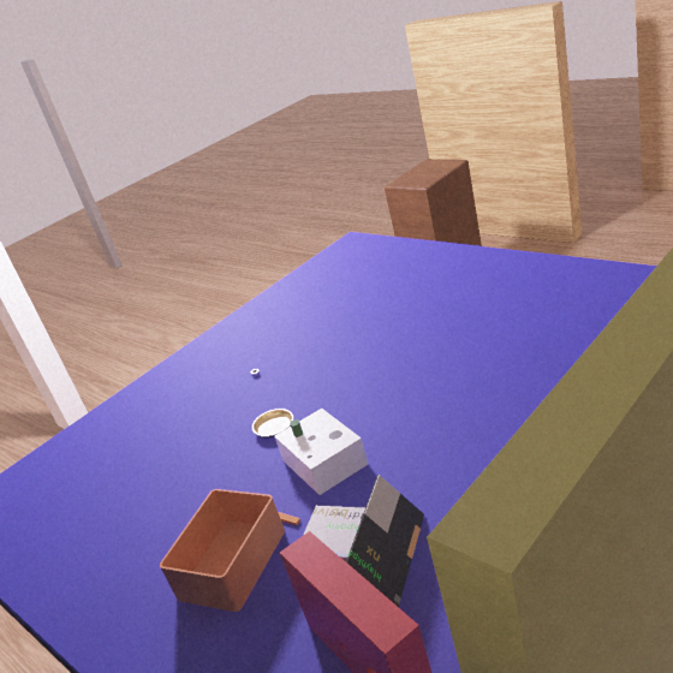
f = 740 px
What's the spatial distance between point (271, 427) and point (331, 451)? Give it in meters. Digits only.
0.17
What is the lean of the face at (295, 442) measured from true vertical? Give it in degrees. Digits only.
88
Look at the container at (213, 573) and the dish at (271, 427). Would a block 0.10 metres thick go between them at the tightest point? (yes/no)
Yes
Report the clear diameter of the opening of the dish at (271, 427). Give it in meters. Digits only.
0.06
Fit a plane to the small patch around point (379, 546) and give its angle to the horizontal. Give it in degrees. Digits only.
55
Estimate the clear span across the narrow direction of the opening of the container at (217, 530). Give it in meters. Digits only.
0.08
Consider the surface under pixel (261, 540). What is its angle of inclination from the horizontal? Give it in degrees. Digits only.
90
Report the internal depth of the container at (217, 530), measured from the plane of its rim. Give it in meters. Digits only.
0.05
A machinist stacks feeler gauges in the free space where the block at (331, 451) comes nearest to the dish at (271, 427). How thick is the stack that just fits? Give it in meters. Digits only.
0.05
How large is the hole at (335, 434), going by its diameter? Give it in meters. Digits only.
0.02
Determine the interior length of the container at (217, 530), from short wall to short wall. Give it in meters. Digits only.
0.12
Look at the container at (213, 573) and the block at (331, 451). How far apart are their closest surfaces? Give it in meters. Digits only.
0.06
